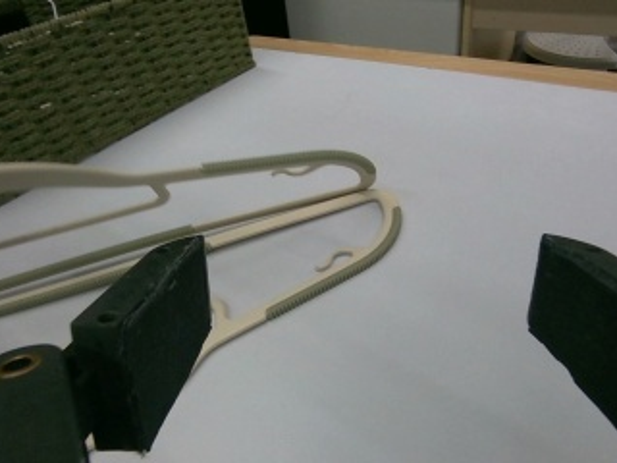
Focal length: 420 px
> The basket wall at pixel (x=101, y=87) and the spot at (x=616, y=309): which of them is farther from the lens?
the basket wall at pixel (x=101, y=87)
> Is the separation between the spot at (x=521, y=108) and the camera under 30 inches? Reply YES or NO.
YES
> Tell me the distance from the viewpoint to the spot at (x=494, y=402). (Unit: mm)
182 millimeters
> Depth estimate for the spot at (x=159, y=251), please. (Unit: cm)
9.1 centimeters
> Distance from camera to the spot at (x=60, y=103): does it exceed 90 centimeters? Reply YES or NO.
NO
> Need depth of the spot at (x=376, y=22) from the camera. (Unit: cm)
155.2 centimeters
